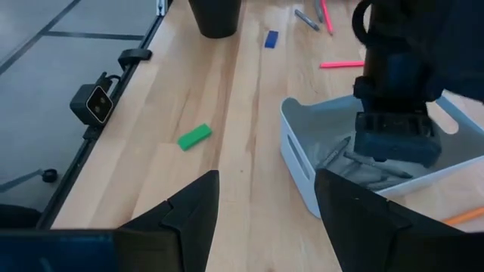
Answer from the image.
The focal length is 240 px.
Q: lateral offset of the orange pencil at [463, 219] from the end effector's fingertips. Use a full sentence.

Taken left-right from the claw, the orange pencil at [463, 219] is located 24.2 centimeters to the right.

Give me the in-plane correction for aiming the gripper at the blue eraser at [271, 40]. Use a full sentence.

The in-plane displacement between the gripper axis and the blue eraser at [271, 40] amounts to 4.6 centimeters to the right and 6.5 centimeters up.

Lateral offset, tool tip to the green eraser at [189, 140]? Use a full sentence.

To be in line with the green eraser at [189, 140], the fingertips should slide 8.7 centimeters to the left.

gripper pushed 80 centimeters where it points... still short of the long pink pencil at [340, 64]? Yes or no?

No.

